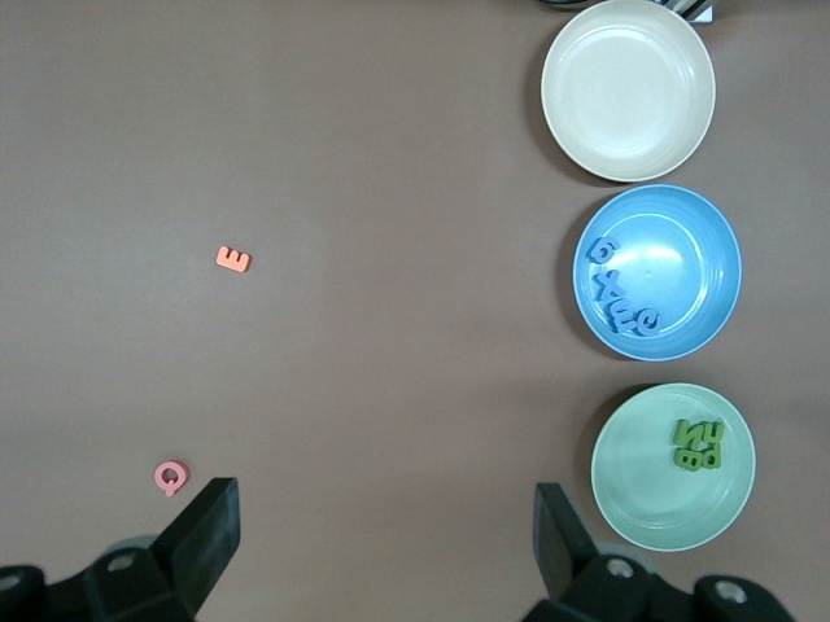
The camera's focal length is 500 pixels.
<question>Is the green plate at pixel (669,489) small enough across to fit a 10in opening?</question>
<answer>Yep</answer>
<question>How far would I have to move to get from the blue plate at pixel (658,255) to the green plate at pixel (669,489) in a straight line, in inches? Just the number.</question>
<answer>10.9</answer>
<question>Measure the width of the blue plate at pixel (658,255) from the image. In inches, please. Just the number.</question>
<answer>7.5</answer>
